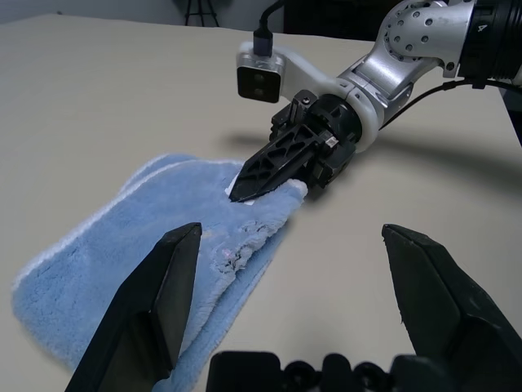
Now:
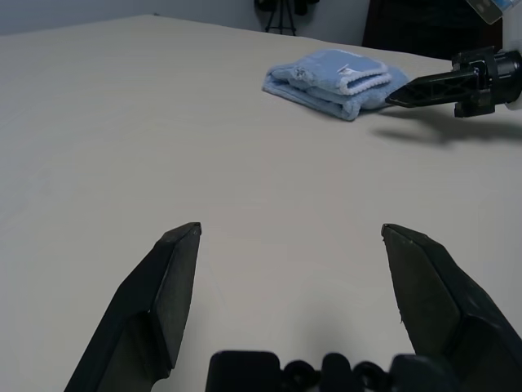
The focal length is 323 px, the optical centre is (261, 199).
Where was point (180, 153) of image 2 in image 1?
[104, 161]
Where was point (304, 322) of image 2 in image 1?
[258, 319]
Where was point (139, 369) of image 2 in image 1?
on the gripper
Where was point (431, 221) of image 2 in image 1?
[365, 192]
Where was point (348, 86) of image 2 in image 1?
hidden
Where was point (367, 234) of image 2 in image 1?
[307, 216]
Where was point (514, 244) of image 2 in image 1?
[437, 201]
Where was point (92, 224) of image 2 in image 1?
[12, 260]
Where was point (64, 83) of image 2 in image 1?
out of view
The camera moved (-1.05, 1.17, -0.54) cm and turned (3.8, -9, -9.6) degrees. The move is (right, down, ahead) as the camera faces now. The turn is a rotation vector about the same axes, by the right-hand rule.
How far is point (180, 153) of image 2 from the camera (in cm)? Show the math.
Match in image 1: (104, 161)
Lens distortion: small
Without the rotation = (104, 161) rotated by (-3.8, 9, 9.6) degrees = (170, 164)
Parallax in y = 164 - 153 = 11 px
Pixels from centre = 164 - 199 = -35 px
Depth = (focal length × move down - pixels from centre × move ahead) / parallax = (323 × 1.17 - (-35) × (-0.54)) / 11 = (377.91 - 18.9) / 11 = 359.01 / 11 = 32.6 cm
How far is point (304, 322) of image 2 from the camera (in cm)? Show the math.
Match in image 1: (258, 319)
Lens distortion: small
Without the rotation = (258, 319) rotated by (-3.8, 9, 9.6) degrees = (287, 347)
Parallax in y = 347 - 322 = 25 px
Pixels from centre = 347 - 199 = 148 px
Depth = (focal length × move down - pixels from centre × move ahead) / parallax = (323 × 1.17 - 148 × (-0.54)) / 25 = (377.91 - (-79.92)) / 25 = 457.83 / 25 = 18.3 cm
